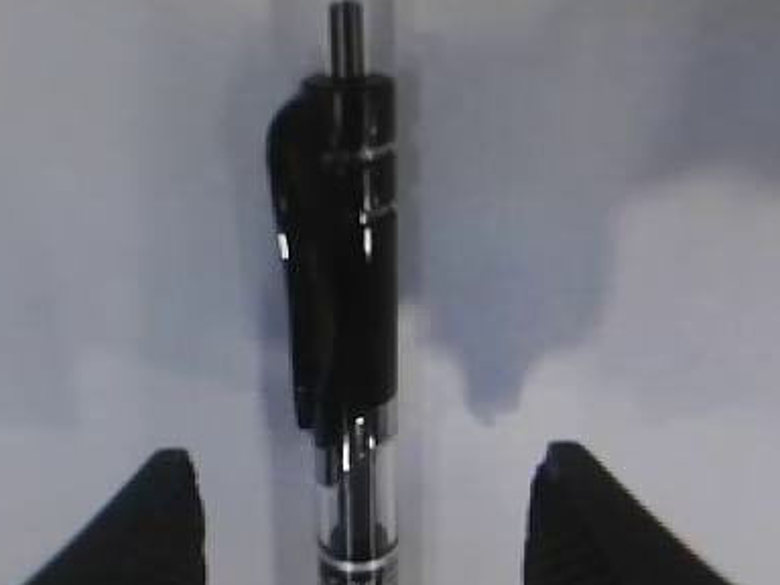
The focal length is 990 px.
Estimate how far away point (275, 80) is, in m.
0.125
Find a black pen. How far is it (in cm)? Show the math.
Position in the image: (332, 157)
Opposite edges: (296, 398), (395, 395)
Span in pixels = sqrt((395 - 296)^2 + (398 - 395)^2) = 99 px
Physical span ≈ 1.3 cm
Distance = focal length * physical span / span in pixels = 990 * 1.3 / 99 = 13.0 cm
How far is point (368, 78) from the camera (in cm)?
12.0
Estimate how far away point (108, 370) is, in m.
0.138
